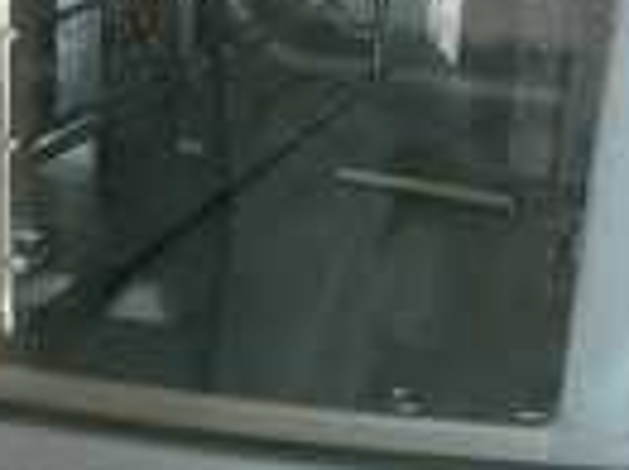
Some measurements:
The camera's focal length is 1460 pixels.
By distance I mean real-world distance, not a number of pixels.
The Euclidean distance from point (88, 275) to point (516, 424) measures 9.0 cm.
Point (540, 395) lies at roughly 24.0 cm from the camera.
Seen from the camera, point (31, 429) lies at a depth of 24.6 cm.
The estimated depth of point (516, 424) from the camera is 23.9 cm.
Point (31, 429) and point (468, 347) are 7.6 cm apart.
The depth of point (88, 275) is 28.1 cm.
